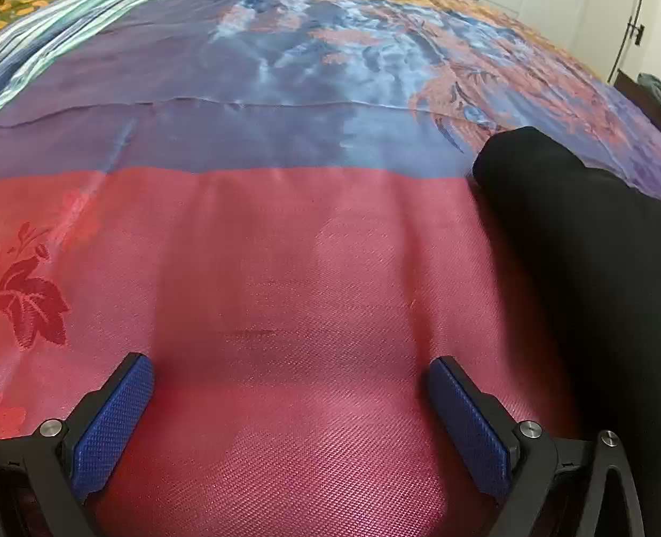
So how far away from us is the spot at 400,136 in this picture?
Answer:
7.6 in
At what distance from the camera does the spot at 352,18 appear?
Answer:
14.3 in
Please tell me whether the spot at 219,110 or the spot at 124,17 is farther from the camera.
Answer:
the spot at 124,17
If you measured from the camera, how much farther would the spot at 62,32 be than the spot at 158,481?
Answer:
8.1 in
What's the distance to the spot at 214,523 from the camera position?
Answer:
2.7 in
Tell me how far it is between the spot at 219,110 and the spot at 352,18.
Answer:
12.7 in
